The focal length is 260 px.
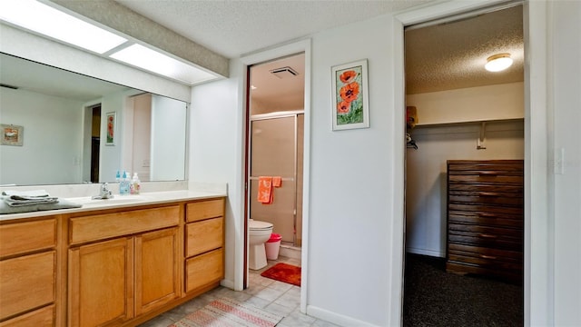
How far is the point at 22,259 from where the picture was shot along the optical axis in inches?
48.1

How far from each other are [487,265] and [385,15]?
263 cm

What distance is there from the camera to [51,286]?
4.30ft

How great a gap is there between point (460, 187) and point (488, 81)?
1293mm

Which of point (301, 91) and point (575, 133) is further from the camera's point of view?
point (301, 91)

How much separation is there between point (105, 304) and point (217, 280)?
2.97 ft

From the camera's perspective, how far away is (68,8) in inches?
53.5

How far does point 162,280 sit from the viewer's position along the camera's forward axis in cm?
184

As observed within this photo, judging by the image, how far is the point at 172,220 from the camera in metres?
1.91

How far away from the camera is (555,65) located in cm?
129

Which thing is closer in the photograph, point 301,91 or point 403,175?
point 403,175

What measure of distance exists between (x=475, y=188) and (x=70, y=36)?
12.2ft

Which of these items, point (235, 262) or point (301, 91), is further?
point (301, 91)

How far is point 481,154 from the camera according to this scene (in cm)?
319

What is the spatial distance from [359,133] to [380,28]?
0.70 metres

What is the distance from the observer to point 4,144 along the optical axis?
1.57 meters

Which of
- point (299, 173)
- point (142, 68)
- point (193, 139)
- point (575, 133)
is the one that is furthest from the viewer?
point (299, 173)

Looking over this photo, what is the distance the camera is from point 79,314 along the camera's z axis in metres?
1.41

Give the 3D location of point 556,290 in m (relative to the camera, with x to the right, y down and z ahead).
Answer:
(1.29, 0.62, 1.25)

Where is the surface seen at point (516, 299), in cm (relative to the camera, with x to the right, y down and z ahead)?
(193, 116, 220)

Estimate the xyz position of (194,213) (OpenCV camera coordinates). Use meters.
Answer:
(-0.77, 0.41, 2.08)

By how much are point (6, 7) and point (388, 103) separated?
2221 mm

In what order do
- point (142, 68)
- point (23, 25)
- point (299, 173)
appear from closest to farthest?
point (23, 25) < point (142, 68) < point (299, 173)
